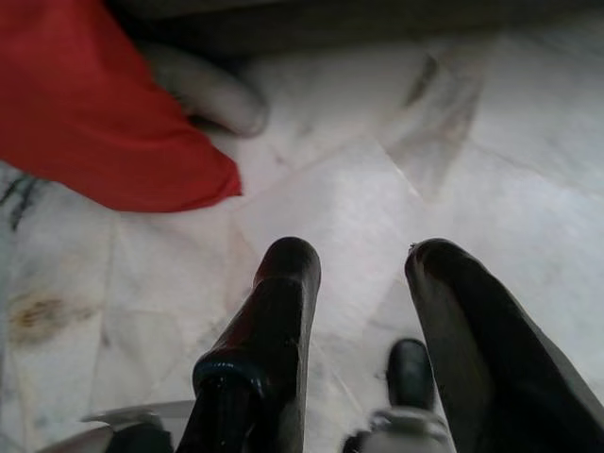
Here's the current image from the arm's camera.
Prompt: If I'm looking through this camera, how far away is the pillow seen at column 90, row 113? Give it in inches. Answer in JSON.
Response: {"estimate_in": 17.2}

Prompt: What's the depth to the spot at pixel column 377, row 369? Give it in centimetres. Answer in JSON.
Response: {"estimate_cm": 60.6}

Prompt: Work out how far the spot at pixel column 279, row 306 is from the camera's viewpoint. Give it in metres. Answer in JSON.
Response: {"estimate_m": 0.067}

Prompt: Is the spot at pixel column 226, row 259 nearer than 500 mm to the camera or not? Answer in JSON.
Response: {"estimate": false}

